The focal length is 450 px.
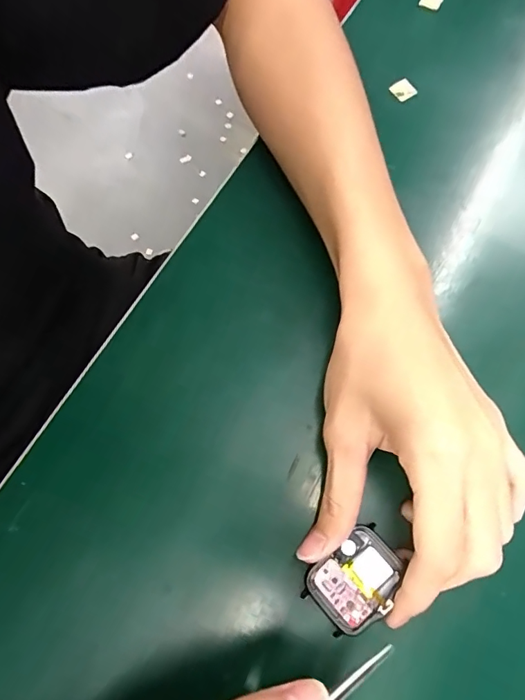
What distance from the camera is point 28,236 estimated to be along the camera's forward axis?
47.6cm

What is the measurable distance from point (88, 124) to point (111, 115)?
0.240 feet

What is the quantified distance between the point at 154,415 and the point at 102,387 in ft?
0.123

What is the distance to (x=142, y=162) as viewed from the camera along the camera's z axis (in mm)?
1297

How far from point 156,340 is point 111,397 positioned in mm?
49

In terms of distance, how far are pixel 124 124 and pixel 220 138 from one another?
26.4 cm

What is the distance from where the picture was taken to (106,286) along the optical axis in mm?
487

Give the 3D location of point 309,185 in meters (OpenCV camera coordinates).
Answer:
(0.029, -0.097, 0.275)

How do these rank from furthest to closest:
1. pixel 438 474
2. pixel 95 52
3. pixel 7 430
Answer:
pixel 7 430 → pixel 95 52 → pixel 438 474

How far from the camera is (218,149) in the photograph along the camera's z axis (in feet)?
4.299

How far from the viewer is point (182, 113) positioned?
1372 mm

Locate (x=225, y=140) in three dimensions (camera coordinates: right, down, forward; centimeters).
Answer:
(-9.9, -57.8, 131.6)

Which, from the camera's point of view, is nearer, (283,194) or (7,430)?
(283,194)

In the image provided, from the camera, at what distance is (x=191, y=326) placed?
0.290 metres

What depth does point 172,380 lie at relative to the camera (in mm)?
296

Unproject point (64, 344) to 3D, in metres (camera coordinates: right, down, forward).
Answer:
(-0.210, -0.004, 0.493)

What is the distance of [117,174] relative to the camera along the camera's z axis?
4.153ft

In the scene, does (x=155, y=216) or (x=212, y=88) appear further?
(x=212, y=88)

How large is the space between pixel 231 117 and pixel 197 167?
0.178m

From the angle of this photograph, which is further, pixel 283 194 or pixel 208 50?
pixel 208 50

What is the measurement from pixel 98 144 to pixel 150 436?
3.929 ft

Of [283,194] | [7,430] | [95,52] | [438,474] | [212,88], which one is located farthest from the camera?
[212,88]

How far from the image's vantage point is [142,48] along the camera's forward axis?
12.95 inches
